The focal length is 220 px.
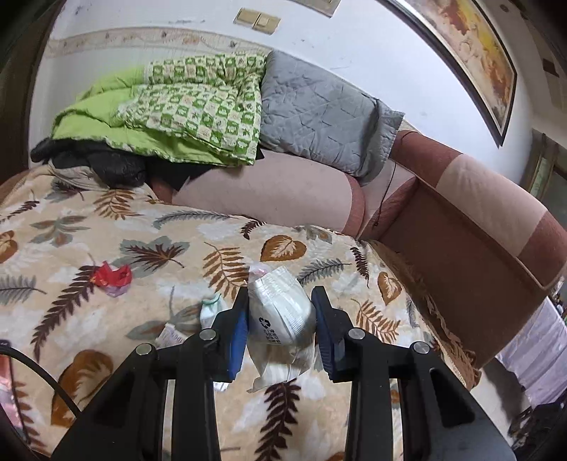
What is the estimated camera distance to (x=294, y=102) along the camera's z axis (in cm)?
64.4

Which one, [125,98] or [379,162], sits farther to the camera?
[379,162]

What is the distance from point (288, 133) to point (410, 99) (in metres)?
0.803

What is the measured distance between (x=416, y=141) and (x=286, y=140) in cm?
62.7

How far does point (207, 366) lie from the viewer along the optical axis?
63 millimetres

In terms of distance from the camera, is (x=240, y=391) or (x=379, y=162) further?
(x=379, y=162)

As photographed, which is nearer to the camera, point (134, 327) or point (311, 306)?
point (311, 306)

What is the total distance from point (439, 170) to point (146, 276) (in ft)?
3.190

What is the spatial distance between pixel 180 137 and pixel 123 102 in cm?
26.6

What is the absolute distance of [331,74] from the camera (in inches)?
27.22

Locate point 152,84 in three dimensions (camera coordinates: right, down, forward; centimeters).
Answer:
(-44.3, -51.7, 50.8)

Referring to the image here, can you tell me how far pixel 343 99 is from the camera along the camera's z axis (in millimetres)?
696

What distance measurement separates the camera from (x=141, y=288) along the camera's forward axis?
31.4 centimetres

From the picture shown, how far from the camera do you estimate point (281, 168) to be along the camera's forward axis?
700 millimetres

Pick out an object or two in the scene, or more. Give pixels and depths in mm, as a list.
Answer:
- small white-and-green scrap (210, 312): 325 mm
- leaf-print plush blanket (106, 227): 379 mm
- red crumpled wrapper (112, 277): 269 mm
- flat printed packet (170, 335): 257 mm

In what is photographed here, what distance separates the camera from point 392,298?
57.3 cm

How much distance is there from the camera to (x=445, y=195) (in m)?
0.627

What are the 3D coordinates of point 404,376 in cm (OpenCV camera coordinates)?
(4.7, 5.4, 6.1)
